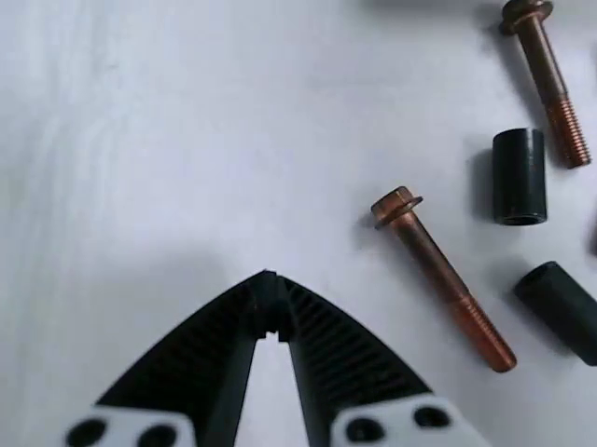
the point at (460, 386) depth:
151 mm
the loose bolt @ (440, 280) depth:
151 mm
